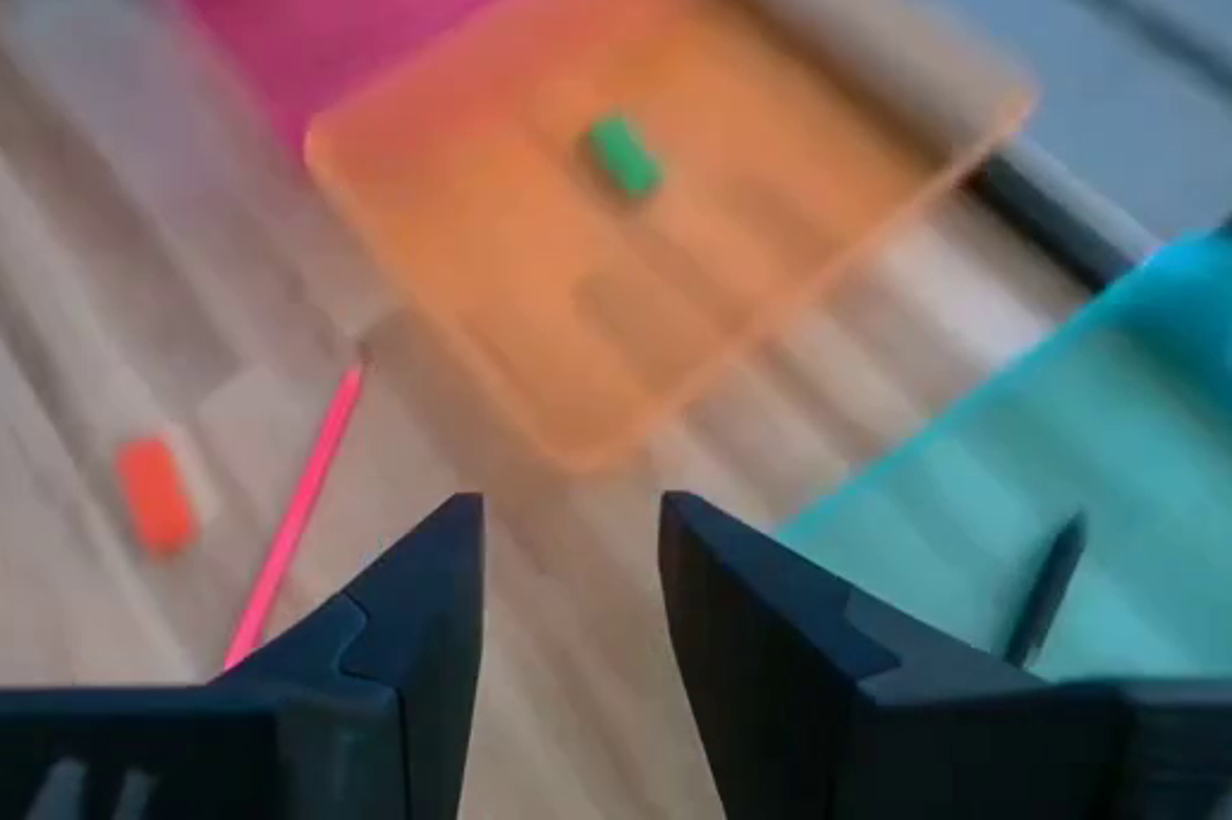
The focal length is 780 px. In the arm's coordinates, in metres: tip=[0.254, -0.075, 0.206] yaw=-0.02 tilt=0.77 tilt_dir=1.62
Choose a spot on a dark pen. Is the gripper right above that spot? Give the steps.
Dark pen: pixel (1048, 586)
Where the gripper would land: (571, 655)
Gap right in the image ≈ 0.191 m
Gap up in the image ≈ 0.024 m
Image right, in the arm's axes = (cos(yaw), sin(yaw)) = (cos(-0.02), sin(-0.02)) = (1.000, -0.020)
Image up, in the arm's axes = (-sin(yaw), cos(yaw)) = (0.020, 1.000)
Move = gap right × image right + gap up × image up = 0.191 × (1.000, -0.020) + 0.024 × (0.020, 1.000) = (0.191, 0.020) m
New position = tip + move = (0.254, -0.075) + (0.191, 0.020) = (0.445, -0.055) m
Length of the move = √(0.191² + 0.020²) = 0.192 m
Lined up (within 0.02 m)? 0.192 ≥ 0.02, so no
